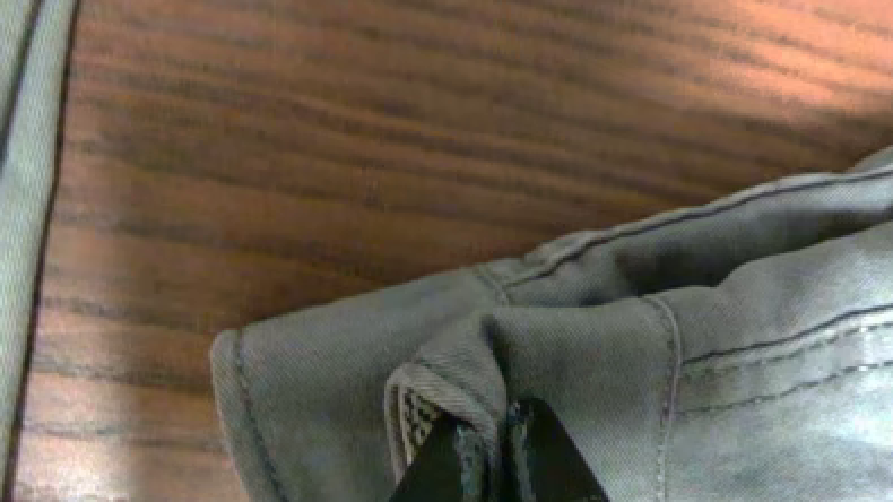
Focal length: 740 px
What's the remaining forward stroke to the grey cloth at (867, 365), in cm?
2.5 cm
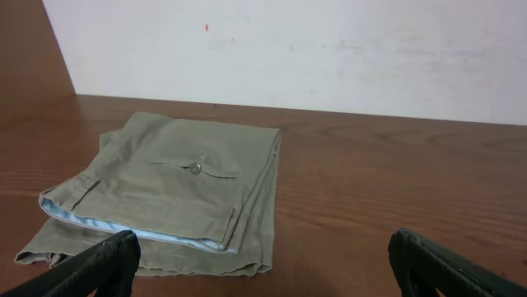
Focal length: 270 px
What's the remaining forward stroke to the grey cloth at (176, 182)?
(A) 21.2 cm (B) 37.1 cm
(A)
